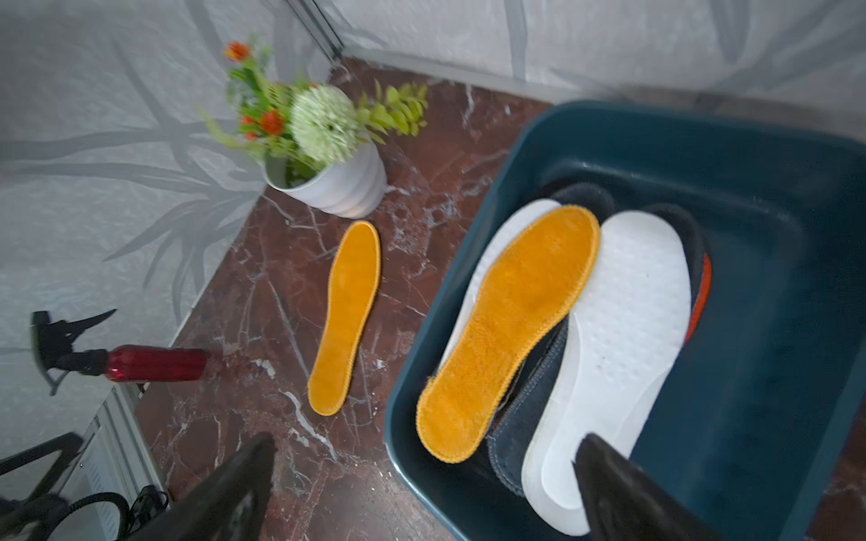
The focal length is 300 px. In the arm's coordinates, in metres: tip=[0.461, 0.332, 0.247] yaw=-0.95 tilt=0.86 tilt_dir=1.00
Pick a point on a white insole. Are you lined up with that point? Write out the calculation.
White insole: at (629, 314)
Spot straight below the gripper: (512, 405)
Offset right in the picture ~ 0.095 m
Offset up in the picture ~ 0.065 m
Picture right, in the arm's axes = (cos(yaw), sin(yaw)) = (cos(-0.95), sin(-0.95)) = (0.582, -0.813)
Picture up, in the arm's axes = (-sin(yaw), cos(yaw)) = (0.813, 0.582)
Move = offset right * picture right + offset up * picture up = 0.095 * (0.582, -0.813) + 0.065 * (0.813, 0.582) = (0.108, -0.039) m
Target = tip + move = (0.461, 0.332) + (0.108, -0.039) = (0.569, 0.293) m
Distance to move = sqrt(0.108**2 + (-0.039)**2) = 0.115 m
Lined up (within 0.02 m)? 0.115 >= 0.02, so no
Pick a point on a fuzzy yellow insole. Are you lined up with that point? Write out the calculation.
Fuzzy yellow insole: at (533, 282)
Spot straight below the gripper: (512, 405)
Offset right in the picture ~ 0.029 m
Offset up in the picture ~ 0.094 m
Picture right, in the arm's axes = (cos(yaw), sin(yaw)) = (cos(-0.95), sin(-0.95)) = (0.582, -0.813)
Picture up, in the arm's axes = (-sin(yaw), cos(yaw)) = (0.813, 0.582)
Move = offset right * picture right + offset up * picture up = 0.029 * (0.582, -0.813) + 0.094 * (0.813, 0.582) = (0.093, 0.031) m
Target = tip + move = (0.461, 0.332) + (0.093, 0.031) = (0.554, 0.363) m
Distance to move = sqrt(0.093**2 + 0.031**2) = 0.098 m
Lined up (within 0.02 m)? 0.098 >= 0.02, so no
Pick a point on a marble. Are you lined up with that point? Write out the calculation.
Marble: at (341, 497)
Spot straight below the gripper: (512, 405)
Offset right in the picture ~ -0.203 m
Offset up in the picture ~ -0.098 m
Picture right, in the arm's axes = (cos(yaw), sin(yaw)) = (cos(-0.95), sin(-0.95)) = (0.582, -0.813)
Picture up, in the arm's axes = (-sin(yaw), cos(yaw)) = (0.813, 0.582)
Move = offset right * picture right + offset up * picture up = -0.203 * (0.582, -0.813) + (-0.098) * (0.813, 0.582) = (-0.198, 0.108) m
Target = tip + move = (0.461, 0.332) + (-0.198, 0.108) = (0.263, 0.440) m
Distance to move = sqrt((-0.198)**2 + 0.108**2) = 0.226 m
Lined up (within 0.02 m)? 0.226 >= 0.02, so no
